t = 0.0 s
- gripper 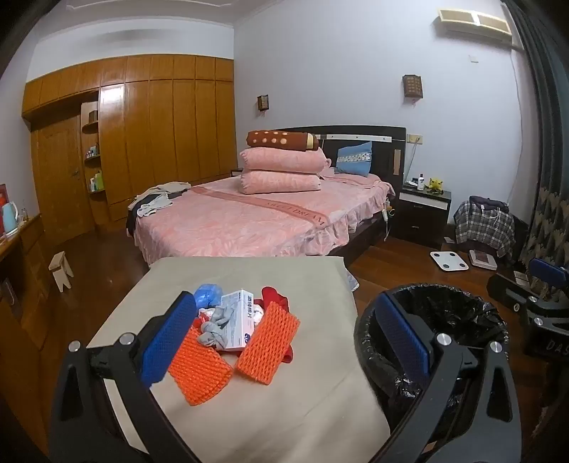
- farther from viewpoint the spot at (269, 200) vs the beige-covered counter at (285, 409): the spot at (269, 200)
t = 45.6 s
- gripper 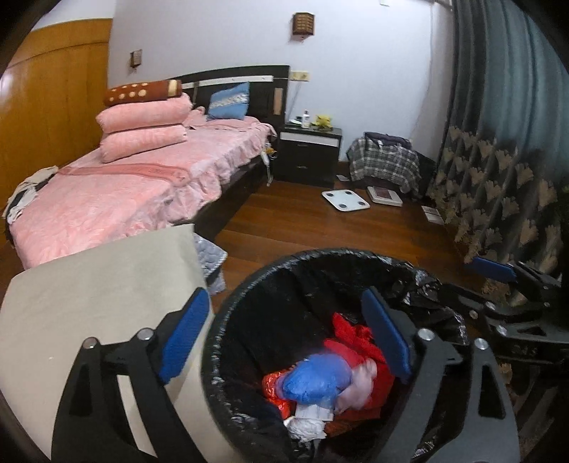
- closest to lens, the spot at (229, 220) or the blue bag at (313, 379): the blue bag at (313, 379)
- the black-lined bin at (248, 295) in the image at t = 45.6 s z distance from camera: 0.28 m
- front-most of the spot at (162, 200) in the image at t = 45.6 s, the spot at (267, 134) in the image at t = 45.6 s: the spot at (162, 200) in the image at t = 45.6 s
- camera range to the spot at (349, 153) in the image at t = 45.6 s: 1.75 m
